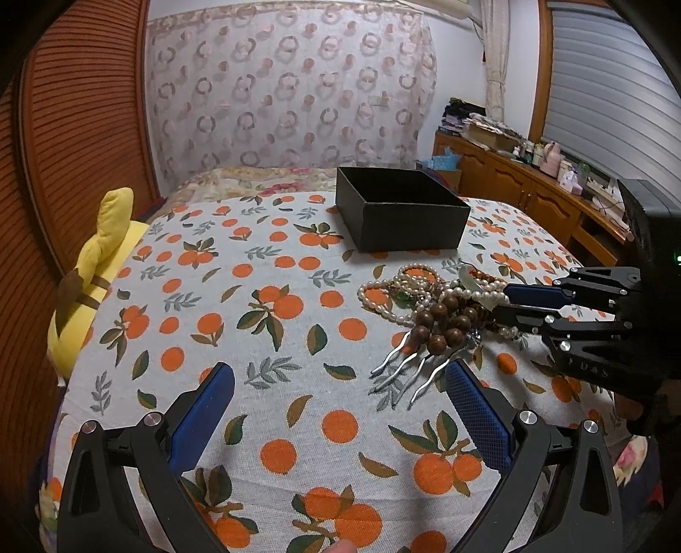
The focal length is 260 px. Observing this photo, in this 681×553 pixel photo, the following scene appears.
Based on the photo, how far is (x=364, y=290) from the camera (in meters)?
0.23

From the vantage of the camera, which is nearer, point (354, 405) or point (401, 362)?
point (354, 405)

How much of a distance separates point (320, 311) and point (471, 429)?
0.15 m

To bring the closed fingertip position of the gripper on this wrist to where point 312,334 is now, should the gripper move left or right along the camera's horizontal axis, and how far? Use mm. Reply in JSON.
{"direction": "left", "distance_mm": 20}

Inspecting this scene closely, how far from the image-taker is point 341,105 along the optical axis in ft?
5.54

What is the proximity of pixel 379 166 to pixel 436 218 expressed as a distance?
2.10 metres

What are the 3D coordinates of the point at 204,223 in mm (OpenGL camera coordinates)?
(-180, 87, -308)

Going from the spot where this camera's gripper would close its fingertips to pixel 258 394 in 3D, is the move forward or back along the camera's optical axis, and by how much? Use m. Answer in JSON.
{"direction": "forward", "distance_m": 0.020}

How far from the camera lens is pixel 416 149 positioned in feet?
6.71

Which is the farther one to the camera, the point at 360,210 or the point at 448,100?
the point at 448,100

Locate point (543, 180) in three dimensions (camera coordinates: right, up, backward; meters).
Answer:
(1.158, 0.621, -1.061)

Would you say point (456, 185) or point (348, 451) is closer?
point (348, 451)

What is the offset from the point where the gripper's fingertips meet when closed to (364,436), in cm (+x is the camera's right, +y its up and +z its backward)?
(1.4, -5.1, -0.5)

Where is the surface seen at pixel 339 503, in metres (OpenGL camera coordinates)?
(-0.001, -0.112, -0.104)

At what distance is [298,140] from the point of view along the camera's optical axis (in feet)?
5.98

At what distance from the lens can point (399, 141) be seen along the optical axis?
194.7 cm

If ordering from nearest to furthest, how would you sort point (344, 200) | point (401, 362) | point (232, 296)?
point (401, 362), point (232, 296), point (344, 200)

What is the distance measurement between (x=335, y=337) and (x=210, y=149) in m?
2.14

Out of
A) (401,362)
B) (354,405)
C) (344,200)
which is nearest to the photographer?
(354,405)

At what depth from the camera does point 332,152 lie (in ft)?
6.41

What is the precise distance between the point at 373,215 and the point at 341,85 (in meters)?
2.01

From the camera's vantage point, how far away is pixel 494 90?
1.39 metres

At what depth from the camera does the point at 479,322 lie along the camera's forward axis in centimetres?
19.3

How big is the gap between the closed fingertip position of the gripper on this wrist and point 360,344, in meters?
0.06

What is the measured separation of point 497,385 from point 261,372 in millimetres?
171

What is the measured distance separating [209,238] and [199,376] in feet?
0.61

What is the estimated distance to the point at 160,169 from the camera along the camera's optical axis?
5.375 feet
